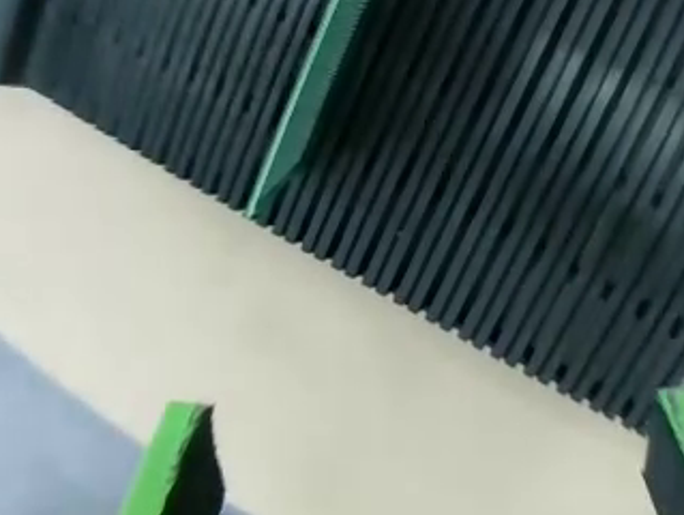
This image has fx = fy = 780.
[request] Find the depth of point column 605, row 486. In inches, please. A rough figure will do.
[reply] It's about 13 inches away.
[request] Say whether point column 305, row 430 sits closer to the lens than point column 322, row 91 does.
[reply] No.
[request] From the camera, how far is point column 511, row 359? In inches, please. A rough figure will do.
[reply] Maybe 13 inches.
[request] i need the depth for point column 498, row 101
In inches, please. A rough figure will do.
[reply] Close to 12 inches.
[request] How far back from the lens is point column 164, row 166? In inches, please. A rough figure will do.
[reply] I'd say 14 inches.
